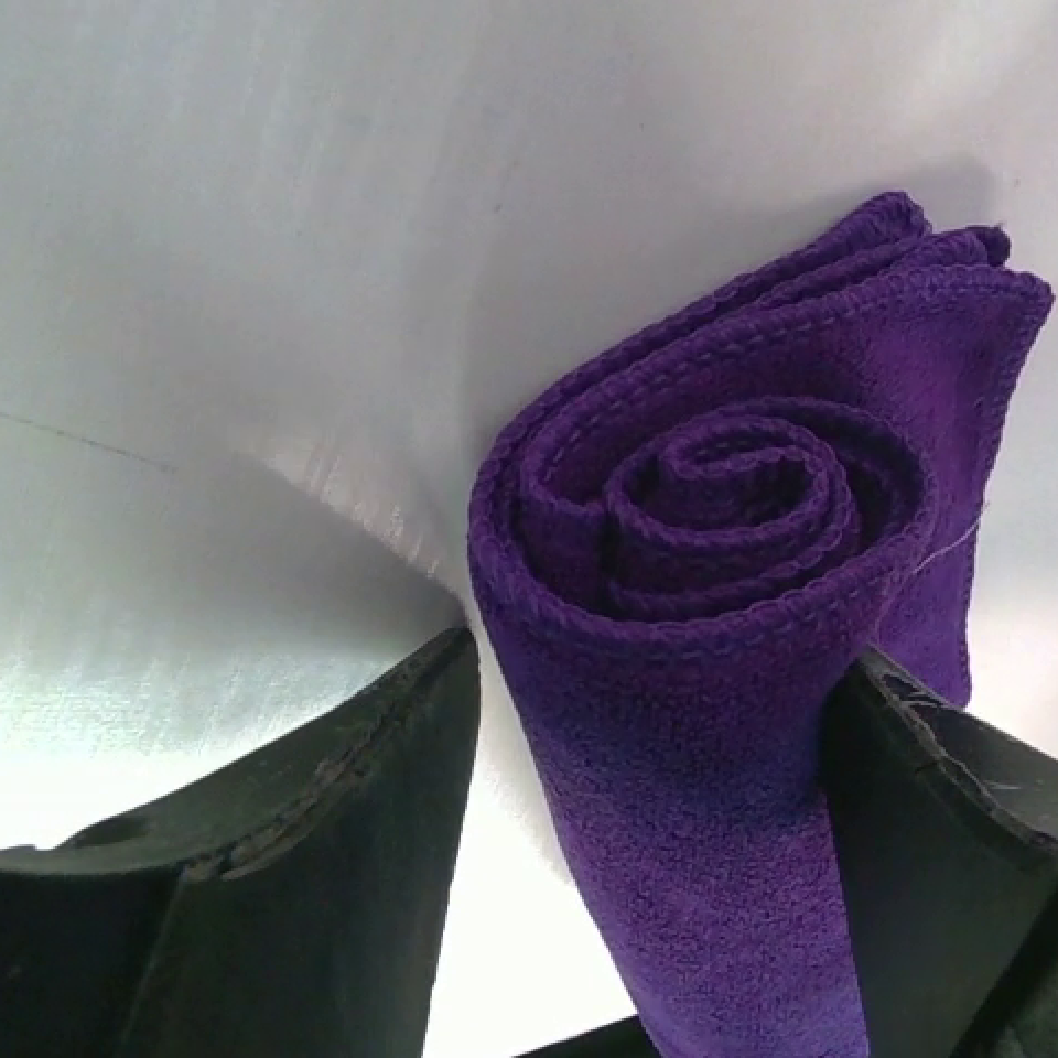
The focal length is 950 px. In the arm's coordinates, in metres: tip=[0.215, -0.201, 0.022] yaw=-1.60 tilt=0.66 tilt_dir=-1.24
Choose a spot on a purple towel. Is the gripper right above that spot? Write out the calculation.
Purple towel: at (726, 497)
Going straight down, the gripper lands at: (640, 645)
Error right in the picture ≈ 0.008 m
Error up in the picture ≈ 0.030 m
Picture right, in the arm's axes = (cos(yaw), sin(yaw)) = (cos(-1.60), sin(-1.60)) = (-0.029, -1.000)
Picture up, in the arm's axes = (-sin(yaw), cos(yaw)) = (1.000, -0.029)
Move = error right * picture right + error up * picture up = 0.008 * (-0.029, -1.000) + 0.030 * (1.000, -0.029) = (0.030, -0.009) m
Goal = tip + move = (0.215, -0.201) + (0.030, -0.009) = (0.245, -0.210) m
Length of the move = sqrt(0.030^2 + (-0.009)^2) = 0.031 m
Lined up (within 0.02 m)? 0.031 >= 0.02, so no
